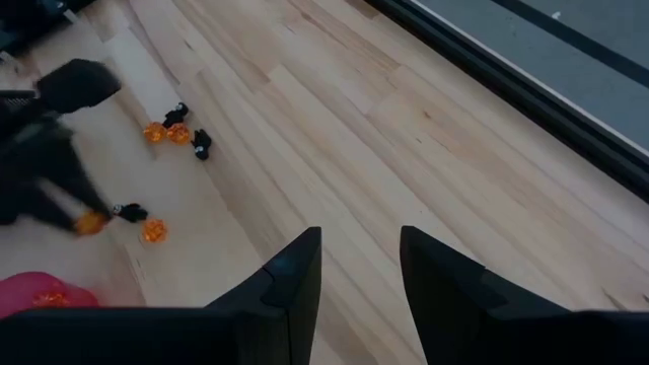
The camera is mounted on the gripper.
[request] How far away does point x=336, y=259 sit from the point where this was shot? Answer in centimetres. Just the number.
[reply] 29.1
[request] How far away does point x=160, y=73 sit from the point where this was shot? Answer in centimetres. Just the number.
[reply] 42.1
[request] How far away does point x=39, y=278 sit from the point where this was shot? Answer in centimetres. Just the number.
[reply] 29.4
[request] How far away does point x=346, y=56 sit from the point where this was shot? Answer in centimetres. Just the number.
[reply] 38.2
